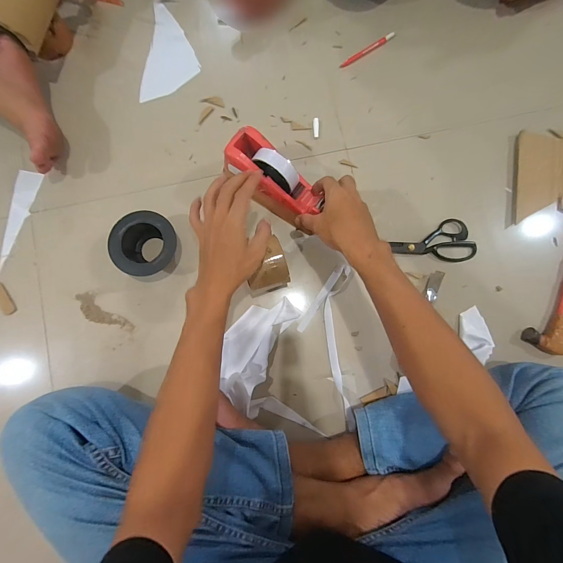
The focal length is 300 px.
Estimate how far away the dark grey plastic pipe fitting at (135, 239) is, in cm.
51.2
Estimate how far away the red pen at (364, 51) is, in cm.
59.7
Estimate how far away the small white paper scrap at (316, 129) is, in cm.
56.8
